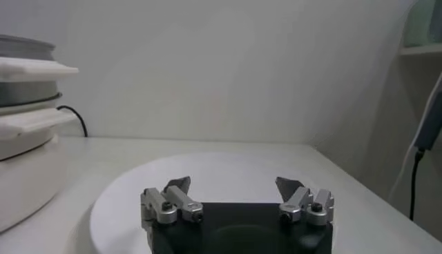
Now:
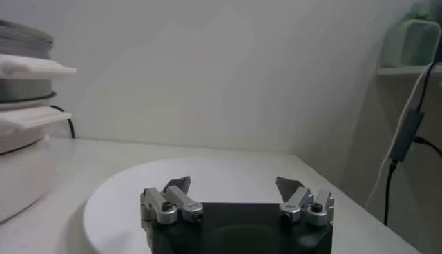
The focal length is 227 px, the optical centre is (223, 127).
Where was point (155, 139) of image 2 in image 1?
[166, 135]
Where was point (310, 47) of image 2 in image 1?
[324, 31]
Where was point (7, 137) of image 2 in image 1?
[12, 141]
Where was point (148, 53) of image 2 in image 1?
[154, 47]
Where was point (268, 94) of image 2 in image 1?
[280, 83]
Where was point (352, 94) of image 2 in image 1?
[371, 78]
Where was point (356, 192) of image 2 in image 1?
[378, 183]
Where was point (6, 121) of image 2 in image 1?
[8, 125]
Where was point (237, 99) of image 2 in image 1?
[247, 89]
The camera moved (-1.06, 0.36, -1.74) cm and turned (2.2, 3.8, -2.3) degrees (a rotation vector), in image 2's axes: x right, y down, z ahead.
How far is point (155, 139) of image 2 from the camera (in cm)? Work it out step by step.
Match in image 1: (166, 135)
Lens distortion: small
Without the rotation = (166, 135) rotated by (-2.2, -3.8, 2.3) degrees = (149, 141)
Disparity in x = 149 − 155 = -6 px, too small to triangulate
Depth by eye ≈ 64.2 cm
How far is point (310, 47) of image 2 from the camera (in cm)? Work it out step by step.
Match in image 1: (324, 31)
Lens distortion: small
Without the rotation = (324, 31) rotated by (-2.2, -3.8, 2.3) degrees = (309, 47)
Disparity in x = 309 − 310 = -1 px, too small to triangulate
Depth by eye ≈ 63.0 cm
